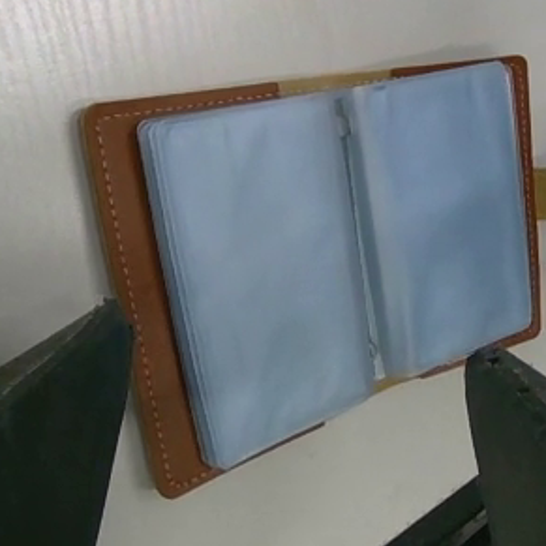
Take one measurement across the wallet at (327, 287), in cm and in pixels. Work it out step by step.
Physical size: about 10.0 cm
Edges: (302, 81), (343, 410)
Apparent size = sqrt((343 - 302)^2 + (410 - 81)^2) = 332 px
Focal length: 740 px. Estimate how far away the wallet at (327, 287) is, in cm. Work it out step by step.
Depth = focal length * physical size / apparent size = 740 * 10.0 / 332 = 22.3 cm
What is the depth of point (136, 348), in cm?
18.5
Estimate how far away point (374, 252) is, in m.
0.228
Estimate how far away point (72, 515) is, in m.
0.121
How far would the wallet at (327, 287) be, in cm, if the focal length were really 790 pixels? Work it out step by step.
Depth = focal length * physical size / apparent size = 790 * 10.0 / 332 = 23.8 cm
